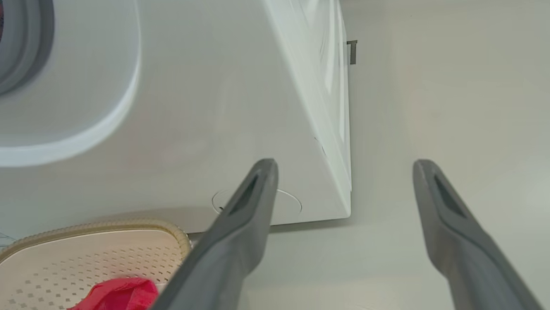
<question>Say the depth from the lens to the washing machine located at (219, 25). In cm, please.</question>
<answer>25.2 cm</answer>
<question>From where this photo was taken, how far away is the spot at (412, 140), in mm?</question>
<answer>541 mm</answer>
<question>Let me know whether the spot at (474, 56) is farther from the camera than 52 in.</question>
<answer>no</answer>
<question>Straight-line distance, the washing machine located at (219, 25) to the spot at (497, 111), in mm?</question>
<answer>482 mm</answer>
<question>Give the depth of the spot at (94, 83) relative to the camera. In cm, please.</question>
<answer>32.7 cm</answer>
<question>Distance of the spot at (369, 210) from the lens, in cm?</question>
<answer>48.9 cm</answer>
